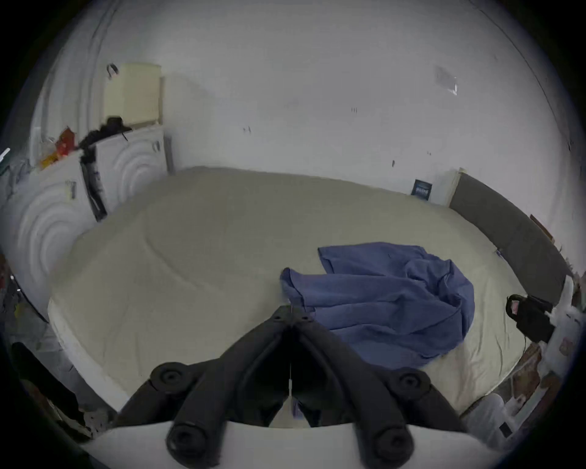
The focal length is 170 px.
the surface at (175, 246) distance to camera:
0.368 meters
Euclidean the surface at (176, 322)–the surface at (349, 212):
0.599 meters
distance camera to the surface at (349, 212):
0.606 meters
